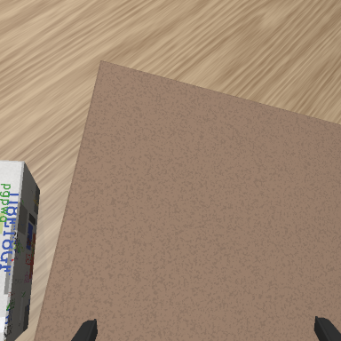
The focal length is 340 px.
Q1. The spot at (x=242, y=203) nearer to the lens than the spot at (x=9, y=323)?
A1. No

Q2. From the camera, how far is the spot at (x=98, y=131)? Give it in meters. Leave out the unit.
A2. 0.155

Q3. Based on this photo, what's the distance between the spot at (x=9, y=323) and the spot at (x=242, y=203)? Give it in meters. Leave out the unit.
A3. 0.111

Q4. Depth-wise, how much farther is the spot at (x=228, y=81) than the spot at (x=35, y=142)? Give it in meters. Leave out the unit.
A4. 0.047

